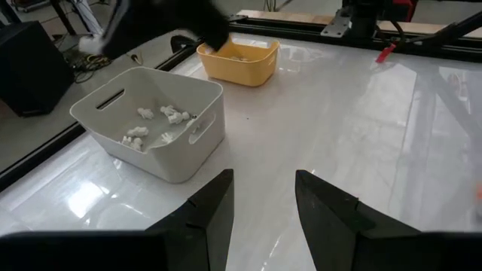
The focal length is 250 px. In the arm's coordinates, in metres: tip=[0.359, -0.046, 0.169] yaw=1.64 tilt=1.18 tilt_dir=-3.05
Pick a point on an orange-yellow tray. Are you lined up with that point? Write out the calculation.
Orange-yellow tray: pixel (237, 62)
Where the gripper would land if lowered vertically: below the picture
Gap right in the picture ≈ -0.028 m
Gap up in the picture ≈ 0.349 m
Picture right, in the arm's axes = (cos(yaw), sin(yaw)) = (cos(1.64), sin(1.64)) = (-0.069, 0.998)
Picture up, in the arm's axes = (-sin(yaw), cos(yaw)) = (-0.998, -0.069)
Move = gap right · picture right + gap up · picture up = -0.028 · (-0.069, 0.998) + 0.349 · (-0.998, -0.069) = (-0.346, -0.052) m
New position = tip + move = (0.359, -0.046) + (-0.346, -0.052) = (0.013, -0.098) m
Length of the move = √((-0.346)² + (-0.052)²) = 0.350 m
Lined up (within 0.02 m)? 0.350 ≥ 0.02, so no
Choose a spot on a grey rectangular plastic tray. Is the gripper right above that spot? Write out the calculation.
Grey rectangular plastic tray: pixel (151, 120)
Where the gripper would land if lowered vertically: below the picture
Gap right in the picture ≈ -0.184 m
Gap up in the picture ≈ 0.268 m
Picture right, in the arm's axes = (cos(yaw), sin(yaw)) = (cos(1.64), sin(1.64)) = (-0.069, 0.998)
Picture up, in the arm's axes = (-sin(yaw), cos(yaw)) = (-0.998, -0.069)
Move = gap right · picture right + gap up · picture up = -0.184 · (-0.069, 0.998) + 0.268 · (-0.998, -0.069) = (-0.255, -0.202) m
New position = tip + move = (0.359, -0.046) + (-0.255, -0.202) = (0.104, -0.248) m
Length of the move = √((-0.255)² + (-0.202)²) = 0.325 m
Lined up (within 0.02 m)? 0.325 ≥ 0.02, so no
